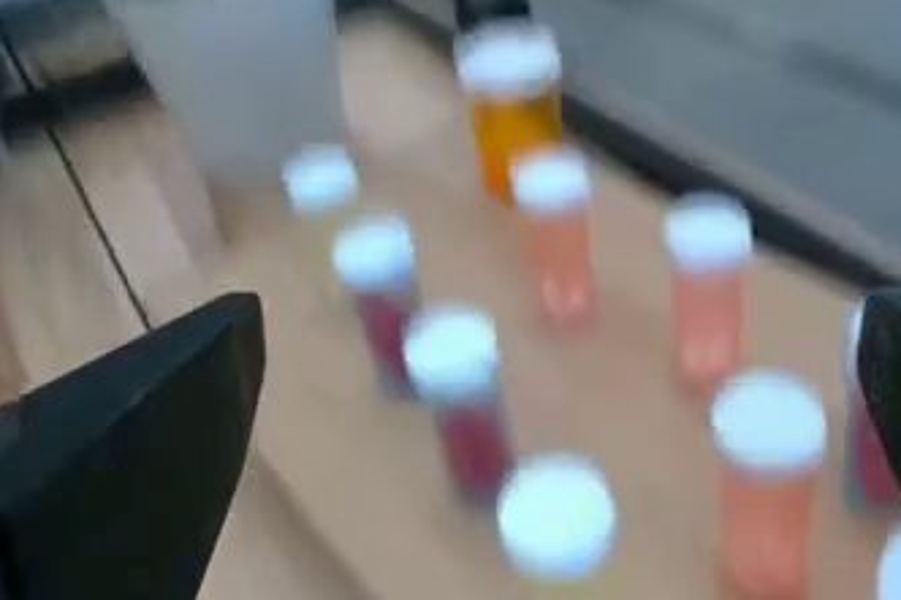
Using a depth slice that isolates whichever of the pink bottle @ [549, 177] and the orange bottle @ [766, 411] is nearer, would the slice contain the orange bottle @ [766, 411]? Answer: yes
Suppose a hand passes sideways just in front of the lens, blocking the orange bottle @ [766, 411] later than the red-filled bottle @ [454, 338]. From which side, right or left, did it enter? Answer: left
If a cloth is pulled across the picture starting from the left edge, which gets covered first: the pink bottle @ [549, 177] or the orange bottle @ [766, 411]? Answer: the pink bottle
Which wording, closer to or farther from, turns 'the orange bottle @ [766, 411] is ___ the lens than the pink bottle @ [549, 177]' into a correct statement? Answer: closer to
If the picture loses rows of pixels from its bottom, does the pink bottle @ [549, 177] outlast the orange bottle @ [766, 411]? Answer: yes
